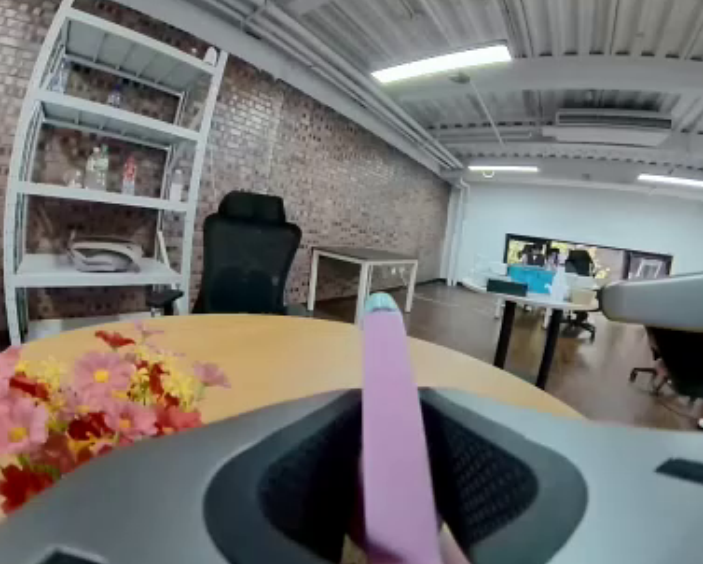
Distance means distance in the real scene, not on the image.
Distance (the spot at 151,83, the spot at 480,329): 3.80 m
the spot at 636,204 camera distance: 3.22 m
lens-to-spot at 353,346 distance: 0.87 m
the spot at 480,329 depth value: 3.06 m
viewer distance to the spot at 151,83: 1.46 m
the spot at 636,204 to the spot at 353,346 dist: 5.50 m
